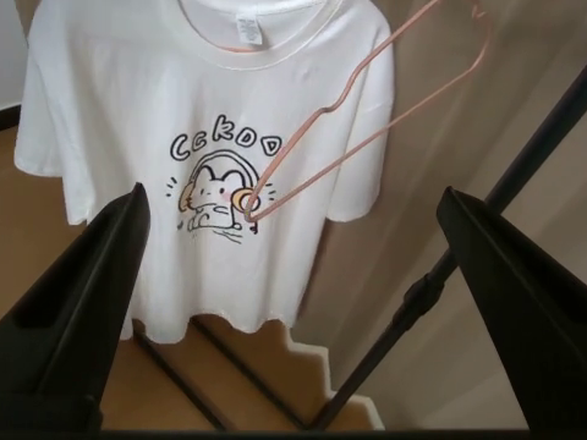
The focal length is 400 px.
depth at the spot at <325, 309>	1.212 metres.
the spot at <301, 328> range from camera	1.357 metres.
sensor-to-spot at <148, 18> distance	0.495 metres.
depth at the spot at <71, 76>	0.489 metres.
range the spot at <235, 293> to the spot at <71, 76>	0.544 metres.
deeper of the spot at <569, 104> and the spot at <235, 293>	The spot at <235, 293>.
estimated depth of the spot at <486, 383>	0.886 metres.
